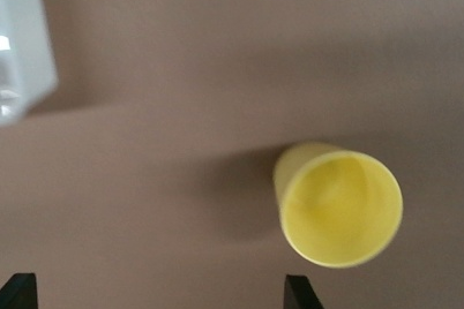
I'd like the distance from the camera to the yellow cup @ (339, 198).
13.7 in
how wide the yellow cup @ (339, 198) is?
3.2 in
